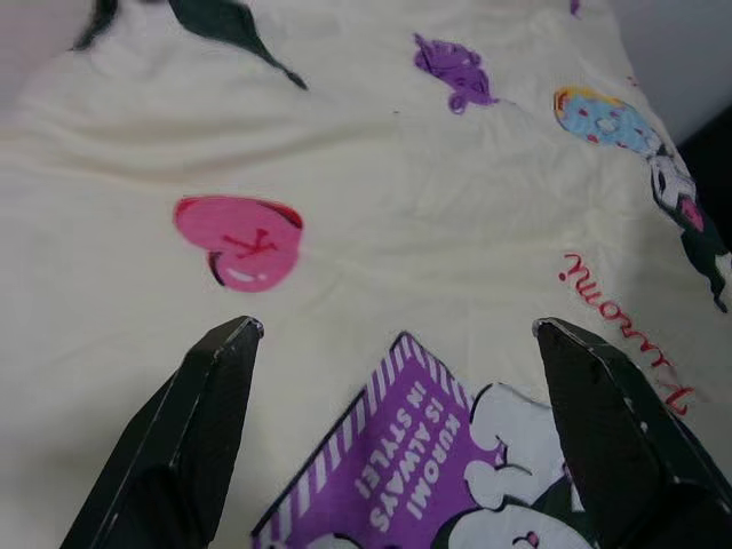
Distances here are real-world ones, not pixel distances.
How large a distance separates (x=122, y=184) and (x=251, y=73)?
128 mm

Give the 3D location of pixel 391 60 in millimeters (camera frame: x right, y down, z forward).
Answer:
(20, -171, 380)

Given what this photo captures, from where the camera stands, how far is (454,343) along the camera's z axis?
251 millimetres

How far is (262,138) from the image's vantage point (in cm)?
29.2

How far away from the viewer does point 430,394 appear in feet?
0.76

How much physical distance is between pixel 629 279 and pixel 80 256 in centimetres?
36.4

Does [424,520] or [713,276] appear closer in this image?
[424,520]

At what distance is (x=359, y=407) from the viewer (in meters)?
0.21

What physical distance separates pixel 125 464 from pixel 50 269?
0.553ft

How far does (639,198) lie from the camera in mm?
422

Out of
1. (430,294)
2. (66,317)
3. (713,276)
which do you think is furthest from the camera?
(713,276)

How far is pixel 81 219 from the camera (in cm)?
21.8

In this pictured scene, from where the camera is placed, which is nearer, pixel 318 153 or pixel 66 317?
pixel 66 317

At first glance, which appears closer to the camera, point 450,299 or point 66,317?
point 66,317

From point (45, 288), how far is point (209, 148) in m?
0.12

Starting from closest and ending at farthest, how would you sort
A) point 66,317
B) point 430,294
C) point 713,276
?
1. point 66,317
2. point 430,294
3. point 713,276

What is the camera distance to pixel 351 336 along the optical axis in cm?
23.9

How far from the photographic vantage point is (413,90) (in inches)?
14.41

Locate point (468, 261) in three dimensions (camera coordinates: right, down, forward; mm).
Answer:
(62, -6, 288)

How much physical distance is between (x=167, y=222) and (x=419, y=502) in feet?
0.58

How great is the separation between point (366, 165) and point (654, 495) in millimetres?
249

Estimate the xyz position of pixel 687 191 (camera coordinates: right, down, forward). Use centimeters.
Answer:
(32.1, -8.0, 46.6)

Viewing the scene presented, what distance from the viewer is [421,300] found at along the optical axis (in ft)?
0.84
